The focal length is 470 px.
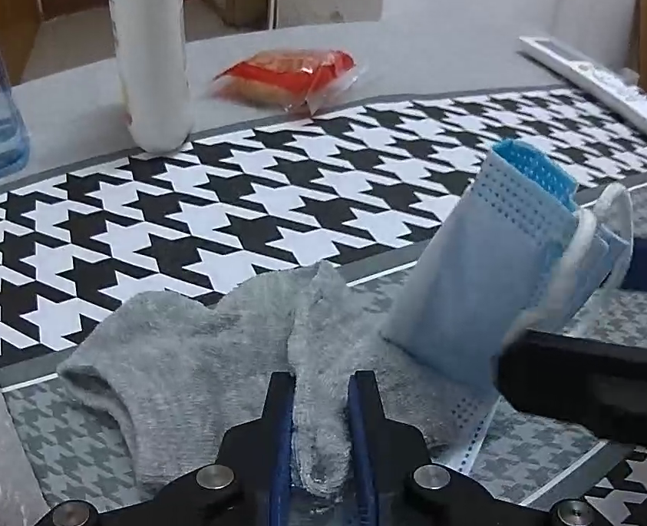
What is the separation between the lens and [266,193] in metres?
0.221

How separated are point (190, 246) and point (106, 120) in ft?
0.446

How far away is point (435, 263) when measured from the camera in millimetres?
127

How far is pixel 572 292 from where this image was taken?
0.317ft

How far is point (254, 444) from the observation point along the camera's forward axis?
9.0cm

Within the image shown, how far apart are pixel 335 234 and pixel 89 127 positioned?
0.571 ft

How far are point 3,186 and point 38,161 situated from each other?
0.027m

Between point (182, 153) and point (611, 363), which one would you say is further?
point (182, 153)

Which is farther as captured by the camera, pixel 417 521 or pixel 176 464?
pixel 176 464

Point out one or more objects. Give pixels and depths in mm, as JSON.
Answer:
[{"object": "white pump bottle", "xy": [149, 14], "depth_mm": 185}, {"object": "red snack packet", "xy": [287, 75], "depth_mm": 270}, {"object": "grey sock", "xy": [210, 352], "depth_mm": 146}]

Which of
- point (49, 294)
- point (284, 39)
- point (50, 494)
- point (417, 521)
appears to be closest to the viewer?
point (417, 521)

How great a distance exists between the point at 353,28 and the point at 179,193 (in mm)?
279

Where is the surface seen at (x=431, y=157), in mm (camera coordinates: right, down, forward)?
(60, -59, 254)

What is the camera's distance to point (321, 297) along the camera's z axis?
15.8 centimetres

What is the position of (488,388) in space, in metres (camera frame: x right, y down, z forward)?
(0.051, 0.039, 0.135)

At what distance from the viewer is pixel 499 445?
0.459 ft

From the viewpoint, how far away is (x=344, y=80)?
11.07 inches

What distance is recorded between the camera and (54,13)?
108.73 inches
